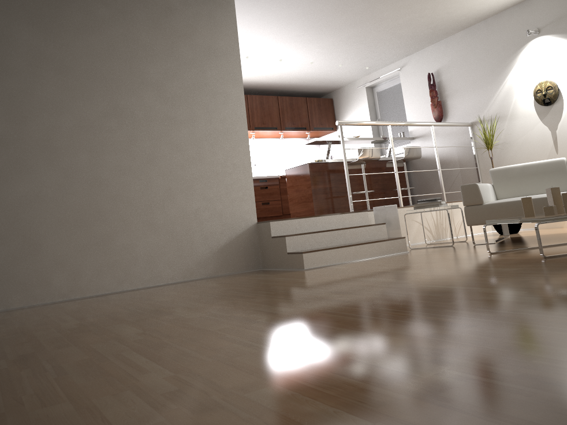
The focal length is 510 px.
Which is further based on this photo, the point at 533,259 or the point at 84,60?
the point at 84,60

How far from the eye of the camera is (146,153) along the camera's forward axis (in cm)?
452

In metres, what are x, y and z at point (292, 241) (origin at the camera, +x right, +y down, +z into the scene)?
(0.08, 0.25, 4.64)

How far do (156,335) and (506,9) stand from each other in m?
6.12

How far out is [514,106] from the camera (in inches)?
248

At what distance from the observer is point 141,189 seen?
4471 millimetres

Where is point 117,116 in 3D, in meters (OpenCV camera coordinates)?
(-1.47, -0.84, 4.40)

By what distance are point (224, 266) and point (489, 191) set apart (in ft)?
8.85

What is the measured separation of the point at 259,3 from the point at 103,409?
4805 mm

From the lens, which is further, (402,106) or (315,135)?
(315,135)

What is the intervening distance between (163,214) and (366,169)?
3789 mm

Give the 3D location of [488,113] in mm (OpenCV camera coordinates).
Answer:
(2740, -1311, 6648)

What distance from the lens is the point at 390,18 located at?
609 cm

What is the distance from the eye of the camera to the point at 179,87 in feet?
15.5

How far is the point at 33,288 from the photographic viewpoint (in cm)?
400

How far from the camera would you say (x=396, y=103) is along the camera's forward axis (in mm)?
8237

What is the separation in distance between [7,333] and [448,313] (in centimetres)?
219

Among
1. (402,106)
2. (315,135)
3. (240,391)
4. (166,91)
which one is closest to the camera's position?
(240,391)

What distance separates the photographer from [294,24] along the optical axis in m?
5.94

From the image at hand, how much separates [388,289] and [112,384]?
158 centimetres

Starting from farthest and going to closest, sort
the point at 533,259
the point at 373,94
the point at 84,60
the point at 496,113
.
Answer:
the point at 373,94 → the point at 496,113 → the point at 84,60 → the point at 533,259

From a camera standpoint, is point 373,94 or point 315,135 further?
point 315,135

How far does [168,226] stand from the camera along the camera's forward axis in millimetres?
4581
